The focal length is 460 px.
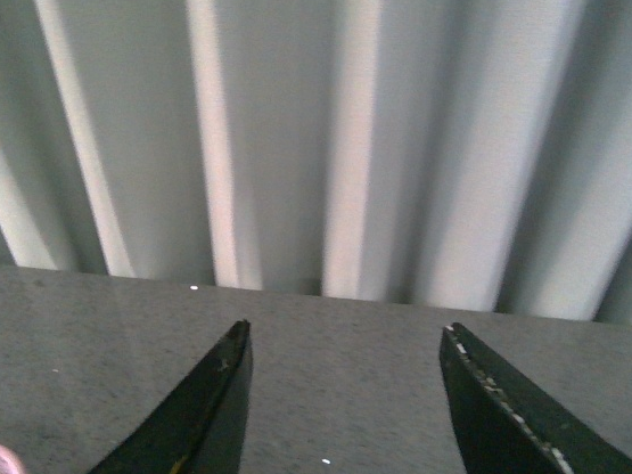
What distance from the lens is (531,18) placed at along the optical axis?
0.33m

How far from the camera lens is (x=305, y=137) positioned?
449 millimetres

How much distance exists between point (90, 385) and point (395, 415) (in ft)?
0.89

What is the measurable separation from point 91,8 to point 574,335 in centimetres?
54.5

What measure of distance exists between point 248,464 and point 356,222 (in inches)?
9.02

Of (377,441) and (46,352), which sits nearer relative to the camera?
(377,441)

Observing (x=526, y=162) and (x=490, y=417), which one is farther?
(x=526, y=162)

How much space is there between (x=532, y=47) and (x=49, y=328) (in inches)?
20.07

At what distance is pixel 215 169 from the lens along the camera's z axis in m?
0.41

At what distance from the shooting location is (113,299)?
50.0 cm

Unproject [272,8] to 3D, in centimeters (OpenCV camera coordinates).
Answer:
(-3.6, -18.8, 36.9)

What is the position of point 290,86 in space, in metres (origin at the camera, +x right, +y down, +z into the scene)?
(-0.023, -0.139, 0.416)

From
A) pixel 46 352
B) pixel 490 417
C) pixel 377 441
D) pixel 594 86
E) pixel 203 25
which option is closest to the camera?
pixel 490 417

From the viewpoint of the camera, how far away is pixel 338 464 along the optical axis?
345 millimetres

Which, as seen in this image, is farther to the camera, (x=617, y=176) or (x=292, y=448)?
(x=617, y=176)

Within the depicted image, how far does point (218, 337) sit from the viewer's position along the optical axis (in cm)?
45.5

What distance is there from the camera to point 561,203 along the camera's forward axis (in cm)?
44.3

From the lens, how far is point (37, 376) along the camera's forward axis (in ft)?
1.33

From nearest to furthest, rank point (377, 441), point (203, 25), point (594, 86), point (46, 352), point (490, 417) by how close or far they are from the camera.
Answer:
point (490, 417) < point (203, 25) < point (377, 441) < point (594, 86) < point (46, 352)

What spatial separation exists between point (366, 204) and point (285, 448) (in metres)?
0.22

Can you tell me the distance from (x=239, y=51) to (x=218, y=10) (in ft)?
0.12

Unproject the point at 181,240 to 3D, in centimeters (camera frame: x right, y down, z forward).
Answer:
(-15.7, 0.5, 52.4)

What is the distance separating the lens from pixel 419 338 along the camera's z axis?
465 millimetres
